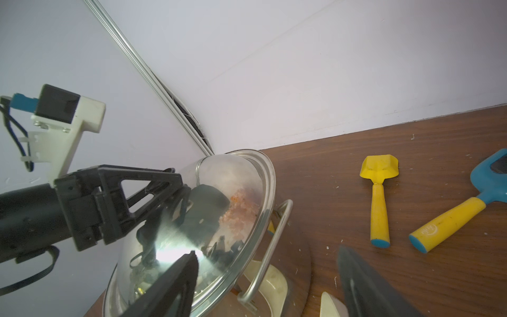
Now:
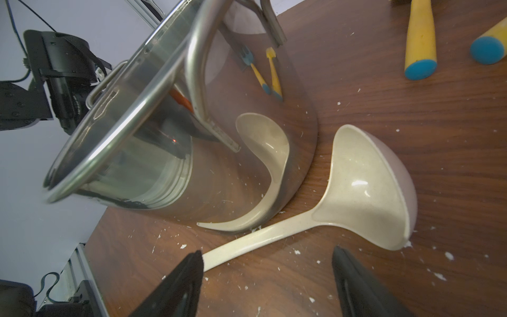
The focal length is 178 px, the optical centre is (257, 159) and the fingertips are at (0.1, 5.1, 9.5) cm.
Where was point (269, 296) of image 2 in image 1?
out of view
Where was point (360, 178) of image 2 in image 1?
out of view
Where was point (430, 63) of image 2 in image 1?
[384, 242]
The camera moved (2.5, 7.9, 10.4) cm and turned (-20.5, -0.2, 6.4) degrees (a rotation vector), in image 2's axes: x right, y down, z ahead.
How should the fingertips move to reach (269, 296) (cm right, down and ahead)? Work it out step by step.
Match in image 1: out of view, so can't triangulate
Depth by eye: about 17.5 cm
Right of the camera: about 1.1 cm
Down from the camera: about 12.6 cm
Offset = (right, down, depth) - fingertips = (1.1, 12.6, 17.5) - (0.1, 5.1, 9.5) = (1.0, 7.5, 8.0) cm
Is that point where the fingertips would close? no
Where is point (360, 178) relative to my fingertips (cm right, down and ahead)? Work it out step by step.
Match in image 1: out of view, so can't triangulate
Depth by eye: about 14.3 cm
Right of the camera = (x - centre x) * depth / focal length = (360 - 257) * 14.3 / 178 = 8.3 cm
Down from the camera = (y - centre y) * depth / focal length = (178 - 159) * 14.3 / 178 = 1.5 cm
Offset = (right, down, depth) - fingertips = (8.3, 1.5, 14.3) - (0.1, 5.1, 9.5) = (8.2, -3.6, 4.8) cm
Is that point where the fingertips would close? no
